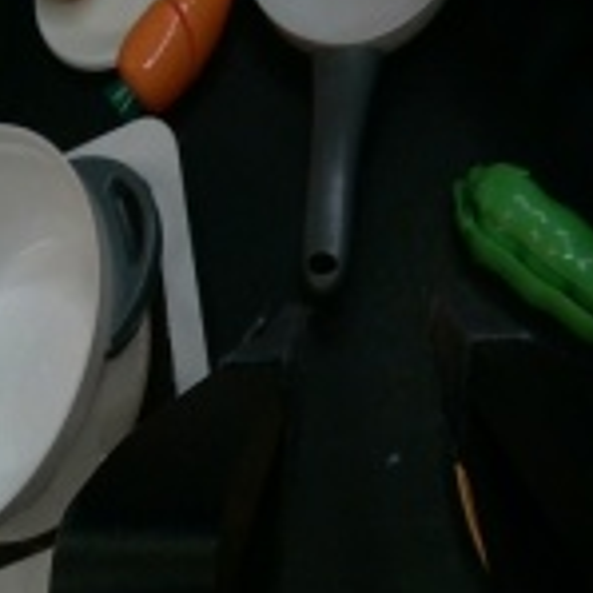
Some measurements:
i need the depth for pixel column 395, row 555 10.7 in.
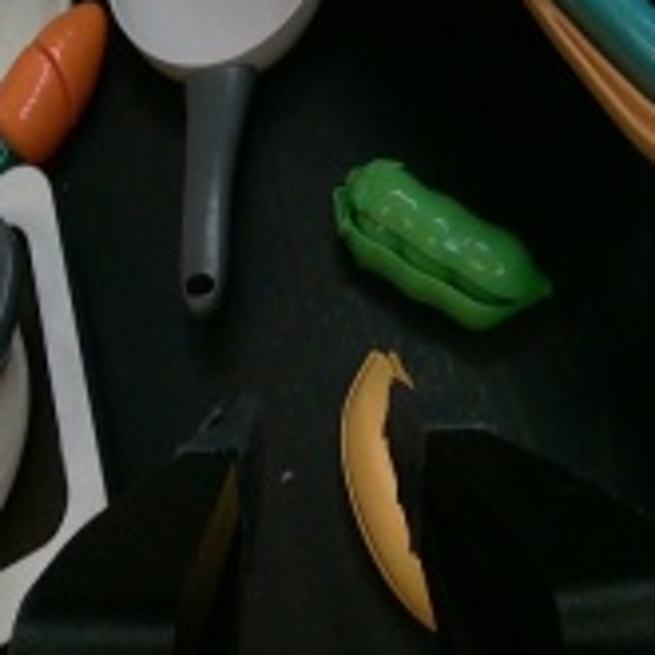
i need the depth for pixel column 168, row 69 12.6 in.
